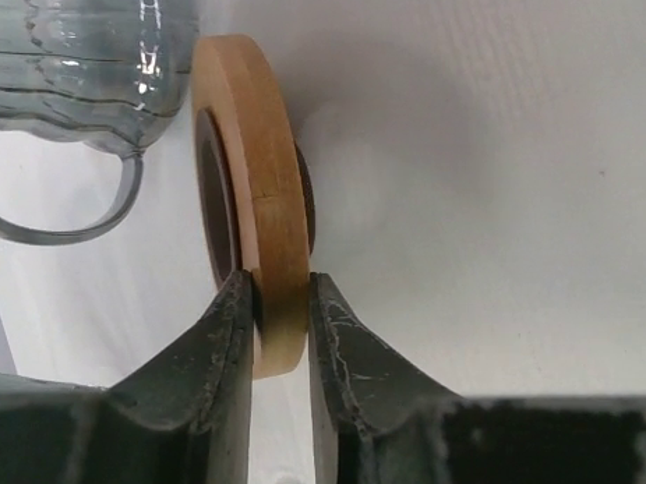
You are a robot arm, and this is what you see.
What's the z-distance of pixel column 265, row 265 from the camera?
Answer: 13.6 cm.
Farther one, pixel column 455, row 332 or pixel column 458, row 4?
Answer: Pixel column 455, row 332.
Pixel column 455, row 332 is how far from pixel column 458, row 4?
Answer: 8.6 cm.
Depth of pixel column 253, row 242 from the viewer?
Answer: 13.8 cm.
